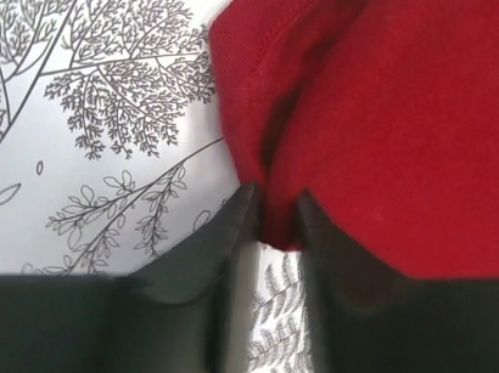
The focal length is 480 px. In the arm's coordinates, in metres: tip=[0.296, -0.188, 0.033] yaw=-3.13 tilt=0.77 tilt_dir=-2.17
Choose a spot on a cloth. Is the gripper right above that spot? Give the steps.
Cloth: pixel (449, 66)
Where the gripper would land: (270, 192)
Error right in the image ≈ 0.081 m
Error up in the image ≈ 0.035 m
Image right, in the arm's axes = (cos(yaw), sin(yaw)) = (cos(-3.13), sin(-3.13)) = (-1.000, -0.012)
Image up, in the arm's axes = (-sin(yaw), cos(yaw)) = (0.012, -1.000)
Move = error right · image right + error up · image up = 0.081 · (-1.000, -0.012) + 0.035 · (0.012, -1.000) = (-0.081, -0.036) m
Target = tip + move = (0.296, -0.188) + (-0.081, -0.036) = (0.215, -0.224) m
Length of the move = √((-0.081)² + (-0.036)²) = 0.089 m
Lined up (within 0.02 m)? 0.089 ≥ 0.02, so no
